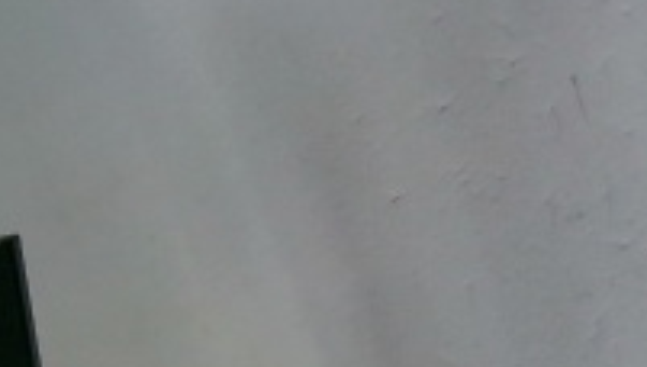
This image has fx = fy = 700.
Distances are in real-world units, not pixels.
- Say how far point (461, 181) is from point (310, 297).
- 2.5 inches
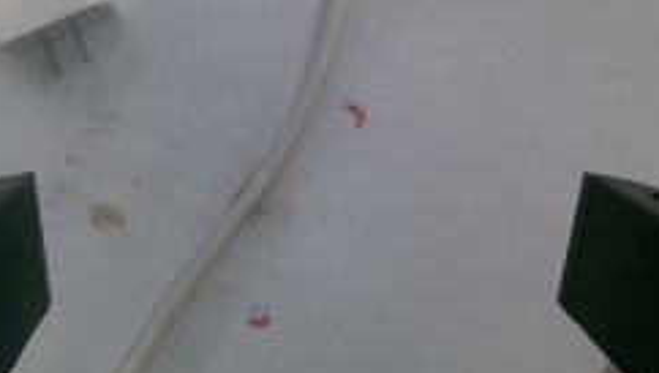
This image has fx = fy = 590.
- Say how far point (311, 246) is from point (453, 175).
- 2.6 inches
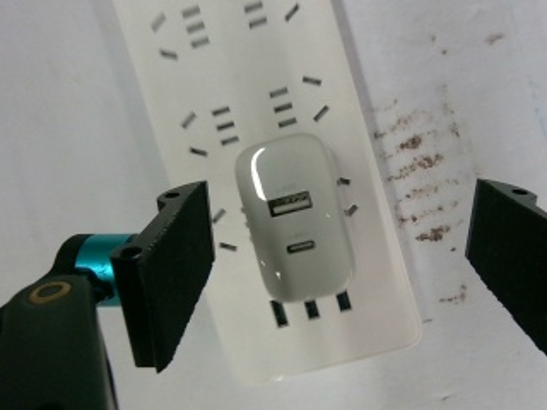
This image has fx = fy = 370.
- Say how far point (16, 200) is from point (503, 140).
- 9.7 inches
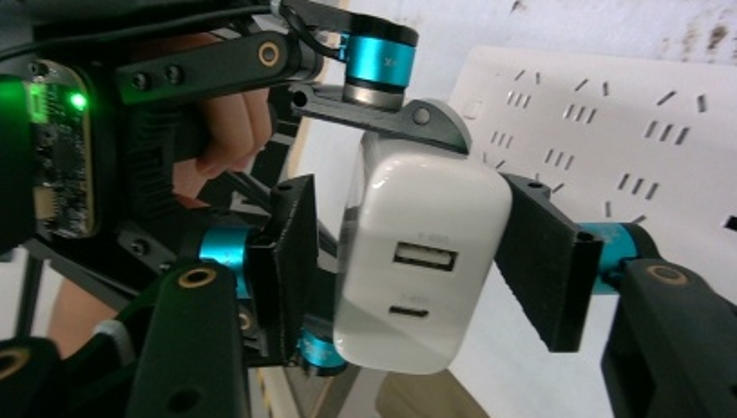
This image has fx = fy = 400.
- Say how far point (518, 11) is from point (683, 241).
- 7.9 inches
